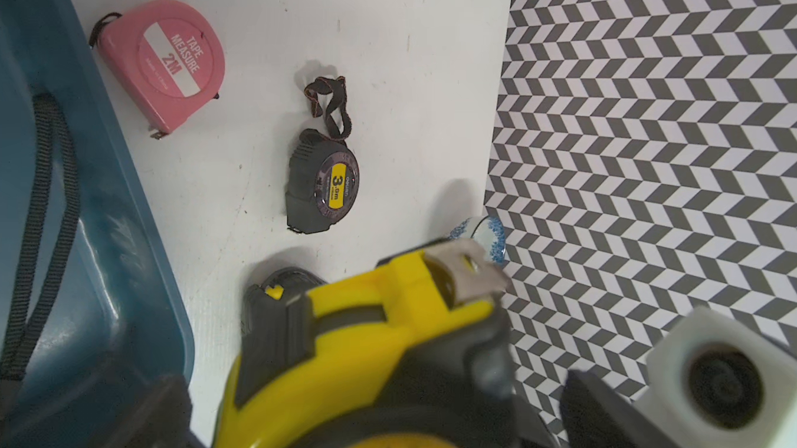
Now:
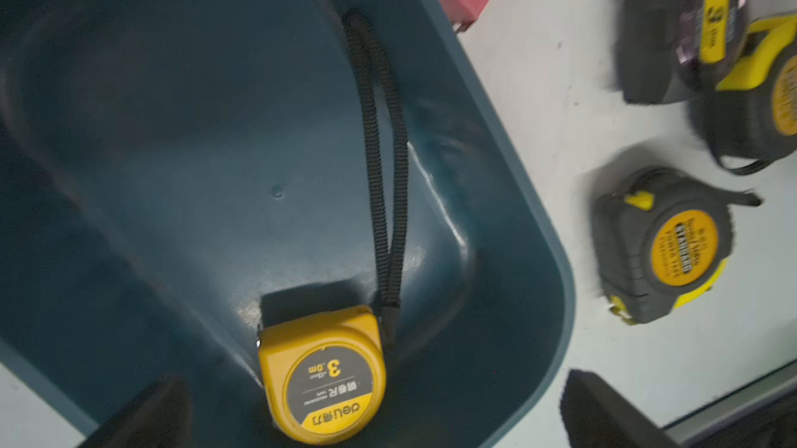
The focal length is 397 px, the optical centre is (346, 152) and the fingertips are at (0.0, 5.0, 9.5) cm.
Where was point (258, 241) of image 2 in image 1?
out of view
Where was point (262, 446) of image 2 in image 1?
out of view
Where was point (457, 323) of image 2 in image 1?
[90, 393]
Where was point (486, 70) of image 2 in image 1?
[175, 171]
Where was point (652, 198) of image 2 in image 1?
[282, 291]
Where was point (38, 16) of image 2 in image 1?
out of view
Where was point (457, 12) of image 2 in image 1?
[156, 123]
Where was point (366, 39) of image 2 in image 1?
[54, 124]
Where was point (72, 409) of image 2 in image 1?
out of view
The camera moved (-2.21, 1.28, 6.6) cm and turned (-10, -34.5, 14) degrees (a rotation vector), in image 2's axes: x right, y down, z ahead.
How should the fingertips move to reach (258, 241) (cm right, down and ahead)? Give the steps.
In image 1: out of view, so can't triangulate
Depth ≈ 19.3 cm
Right of the camera ≈ -4.3 cm
Down from the camera ≈ 4.1 cm
From the fingertips = (right, down, depth) - fingertips = (-4.3, 4.1, 19.3) - (0.0, 5.0, 9.5) = (-4.3, -0.9, 9.8) cm
Is that point where the fingertips would close? no
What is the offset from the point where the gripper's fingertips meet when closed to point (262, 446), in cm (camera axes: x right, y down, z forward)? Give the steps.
In image 1: out of view, so can't triangulate
Depth ≈ 18.7 cm
Right of the camera ≈ -4.0 cm
Down from the camera ≈ 13.0 cm
From the fingertips = (right, down, depth) - fingertips = (-4.0, 13.0, 18.7) - (0.0, 5.0, 9.5) = (-4.0, 8.0, 9.2) cm
Is that point where the fingertips would close? no
